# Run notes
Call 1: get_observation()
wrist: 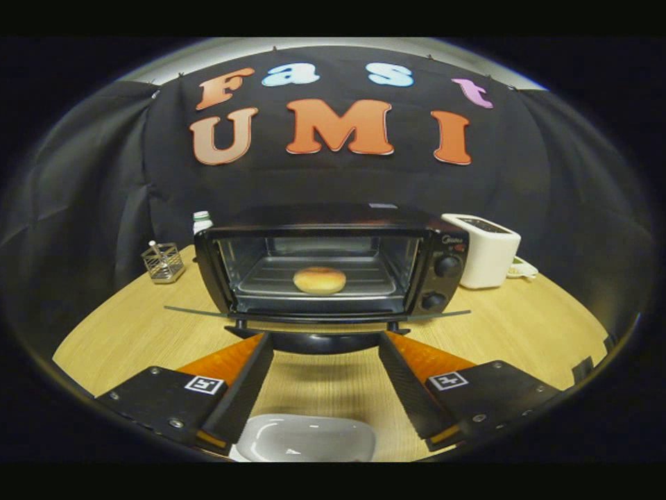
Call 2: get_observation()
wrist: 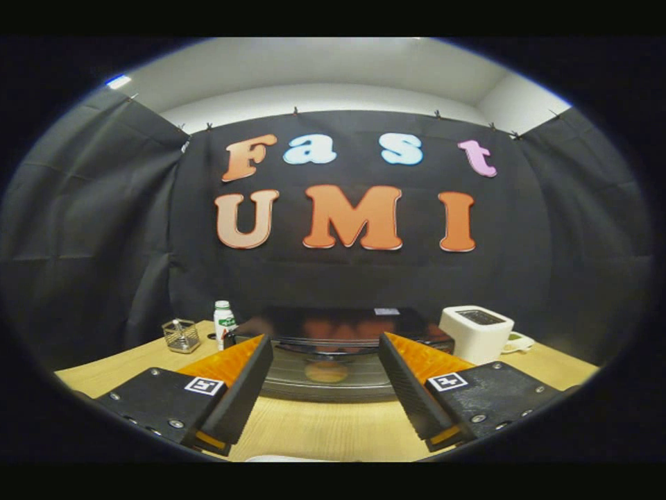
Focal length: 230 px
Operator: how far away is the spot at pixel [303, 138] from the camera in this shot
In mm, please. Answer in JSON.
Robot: {"result_mm": 875}
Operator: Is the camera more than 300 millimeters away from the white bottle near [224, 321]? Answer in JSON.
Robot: {"result": true}
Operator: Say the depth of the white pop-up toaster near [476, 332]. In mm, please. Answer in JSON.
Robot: {"result_mm": 384}
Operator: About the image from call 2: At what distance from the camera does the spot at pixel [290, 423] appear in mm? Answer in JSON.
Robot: {"result_mm": 253}
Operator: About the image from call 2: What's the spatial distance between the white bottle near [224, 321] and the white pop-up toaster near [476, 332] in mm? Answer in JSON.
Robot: {"result_mm": 567}
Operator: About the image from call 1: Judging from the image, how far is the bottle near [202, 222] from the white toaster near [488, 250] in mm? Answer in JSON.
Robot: {"result_mm": 601}
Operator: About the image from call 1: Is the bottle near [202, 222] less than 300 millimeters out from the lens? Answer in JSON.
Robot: {"result": false}
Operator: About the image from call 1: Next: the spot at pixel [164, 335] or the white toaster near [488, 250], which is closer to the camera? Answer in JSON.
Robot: {"result": "spot at pixel [164, 335]"}
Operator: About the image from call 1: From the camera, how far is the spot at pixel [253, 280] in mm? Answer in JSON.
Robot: {"result_mm": 338}
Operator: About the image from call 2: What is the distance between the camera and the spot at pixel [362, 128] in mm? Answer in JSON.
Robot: {"result_mm": 854}
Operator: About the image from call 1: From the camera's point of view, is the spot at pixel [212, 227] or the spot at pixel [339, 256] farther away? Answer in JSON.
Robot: {"result": "spot at pixel [339, 256]"}
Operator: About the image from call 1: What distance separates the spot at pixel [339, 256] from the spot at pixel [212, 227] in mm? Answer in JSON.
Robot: {"result_mm": 260}
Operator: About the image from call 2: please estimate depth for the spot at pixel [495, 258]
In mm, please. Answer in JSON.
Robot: {"result_mm": 761}
